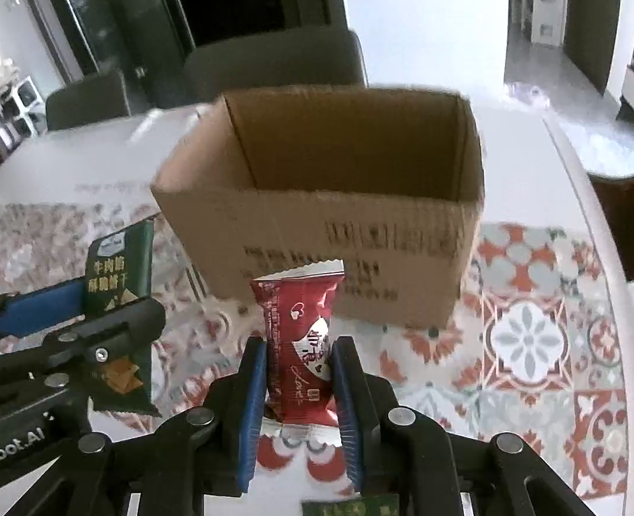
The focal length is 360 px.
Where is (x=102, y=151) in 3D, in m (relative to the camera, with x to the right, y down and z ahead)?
(-0.445, -0.222, 0.639)

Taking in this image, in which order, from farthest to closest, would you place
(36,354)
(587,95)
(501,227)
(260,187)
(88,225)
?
(587,95), (88,225), (260,187), (501,227), (36,354)

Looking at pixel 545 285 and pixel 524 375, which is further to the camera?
pixel 545 285

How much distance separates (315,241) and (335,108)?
0.145m

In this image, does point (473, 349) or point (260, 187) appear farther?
point (260, 187)

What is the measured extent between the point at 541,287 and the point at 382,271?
0.619ft

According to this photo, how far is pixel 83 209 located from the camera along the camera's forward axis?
51.7cm

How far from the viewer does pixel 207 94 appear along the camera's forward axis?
664mm

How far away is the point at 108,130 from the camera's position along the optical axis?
704 millimetres

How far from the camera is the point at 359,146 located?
13.29 inches

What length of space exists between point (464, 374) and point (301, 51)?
1.951ft

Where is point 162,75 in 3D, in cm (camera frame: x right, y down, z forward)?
(-76.9, -91.7, 153.8)

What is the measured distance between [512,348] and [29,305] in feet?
1.128

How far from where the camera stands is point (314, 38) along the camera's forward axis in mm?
579

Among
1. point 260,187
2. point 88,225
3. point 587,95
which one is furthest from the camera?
point 587,95

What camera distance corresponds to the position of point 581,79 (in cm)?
199.6

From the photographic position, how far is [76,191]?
56.1cm

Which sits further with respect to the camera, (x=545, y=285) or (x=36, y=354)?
(x=545, y=285)

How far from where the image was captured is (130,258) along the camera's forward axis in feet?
0.450

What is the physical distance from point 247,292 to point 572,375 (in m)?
0.310

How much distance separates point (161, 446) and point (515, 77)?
278.4cm

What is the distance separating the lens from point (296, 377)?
0.358 feet

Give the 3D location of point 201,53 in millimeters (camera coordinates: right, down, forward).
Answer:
(-232, -415, 628)
